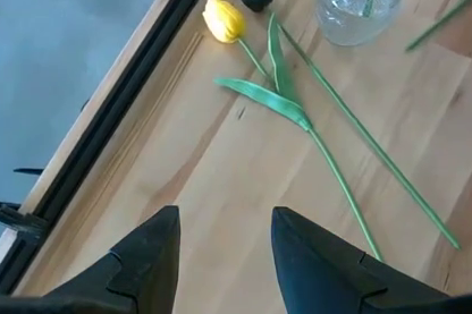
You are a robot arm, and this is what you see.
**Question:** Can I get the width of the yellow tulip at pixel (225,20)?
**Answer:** I'd put it at 0.034 m.

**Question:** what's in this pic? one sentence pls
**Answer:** A robot gripper's black fingers point at a wooden tabletop with a yellow tulip, green stems and part of a clear glass container on it.

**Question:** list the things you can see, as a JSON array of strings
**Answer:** ["yellow tulip", "green stems", "green leaves", "clear glass container", "wooden tabletop", "black rail", "black gripper fingers"]

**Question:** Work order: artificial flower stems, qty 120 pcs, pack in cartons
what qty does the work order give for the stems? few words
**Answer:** 120 pcs

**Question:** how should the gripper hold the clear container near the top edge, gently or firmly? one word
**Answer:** Gently

